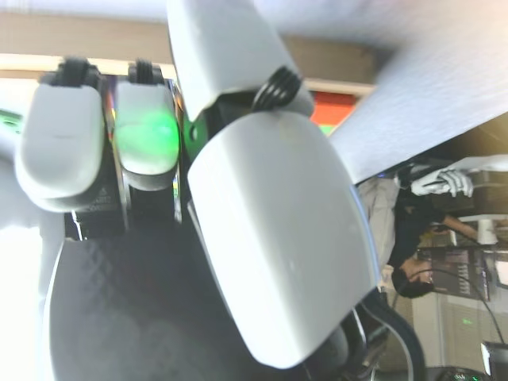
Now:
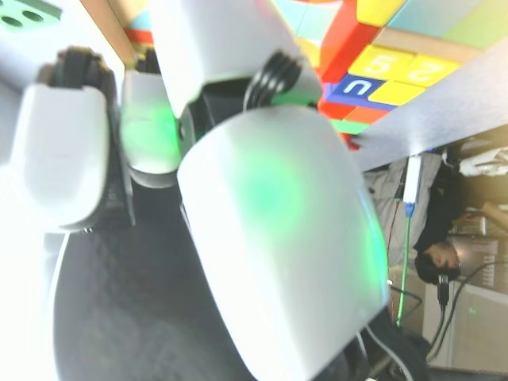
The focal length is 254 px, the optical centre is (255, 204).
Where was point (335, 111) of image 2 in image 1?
hidden
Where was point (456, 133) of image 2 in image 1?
[369, 171]
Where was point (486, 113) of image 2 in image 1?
[379, 158]
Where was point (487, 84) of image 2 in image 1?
[363, 143]
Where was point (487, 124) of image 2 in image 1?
[386, 164]
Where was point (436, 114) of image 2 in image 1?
[344, 162]
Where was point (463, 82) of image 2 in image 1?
[346, 144]
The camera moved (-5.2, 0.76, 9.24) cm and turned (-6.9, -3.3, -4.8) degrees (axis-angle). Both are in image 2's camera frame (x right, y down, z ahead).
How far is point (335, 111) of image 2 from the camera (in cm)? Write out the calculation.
In image 1: hidden, so can't triangulate
Depth ≈ 24.6 cm
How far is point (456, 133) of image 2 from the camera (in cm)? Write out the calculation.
In image 1: (369, 171)
Lens distortion: too large to triangulate
Depth ≈ 37.4 cm
